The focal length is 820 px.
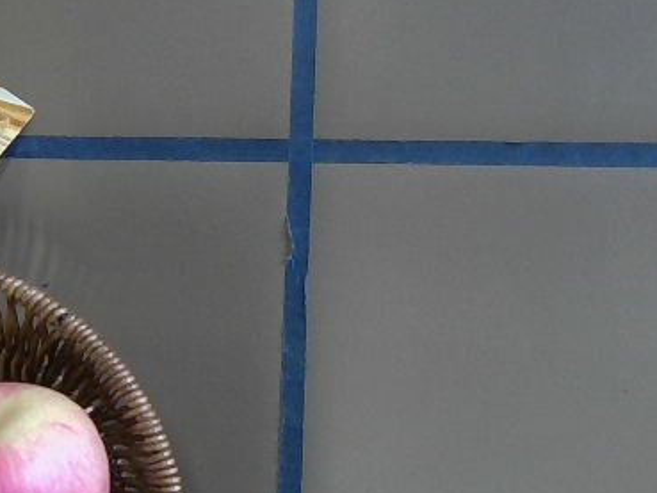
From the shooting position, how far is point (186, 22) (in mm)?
354

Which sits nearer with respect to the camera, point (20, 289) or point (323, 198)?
point (20, 289)

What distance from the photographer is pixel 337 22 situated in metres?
0.35

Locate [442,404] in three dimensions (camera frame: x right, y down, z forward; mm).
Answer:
(47, 66, 342)

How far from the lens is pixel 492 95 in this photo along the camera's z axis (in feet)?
1.12

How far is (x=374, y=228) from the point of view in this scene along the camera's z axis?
34.5 centimetres

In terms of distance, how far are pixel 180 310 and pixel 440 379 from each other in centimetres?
11.4

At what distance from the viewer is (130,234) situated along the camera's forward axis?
1.165 ft

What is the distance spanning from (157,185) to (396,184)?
0.10 meters

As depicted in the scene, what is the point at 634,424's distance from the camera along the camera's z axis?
0.33 m

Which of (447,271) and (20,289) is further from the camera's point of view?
(447,271)

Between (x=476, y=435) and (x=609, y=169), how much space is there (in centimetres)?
12.2

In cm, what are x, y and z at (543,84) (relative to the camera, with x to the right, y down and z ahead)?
(8.9, -6.7, 33.9)

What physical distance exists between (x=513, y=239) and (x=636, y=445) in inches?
3.83

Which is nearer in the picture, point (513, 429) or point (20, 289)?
point (20, 289)

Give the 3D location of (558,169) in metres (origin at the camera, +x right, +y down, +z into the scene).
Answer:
(0.095, -0.032, 0.338)

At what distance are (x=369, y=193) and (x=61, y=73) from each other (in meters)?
0.14

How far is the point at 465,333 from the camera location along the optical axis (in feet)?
1.12

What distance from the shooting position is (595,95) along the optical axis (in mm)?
337

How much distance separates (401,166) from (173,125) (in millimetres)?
99

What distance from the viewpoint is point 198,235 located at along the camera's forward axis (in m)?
0.35
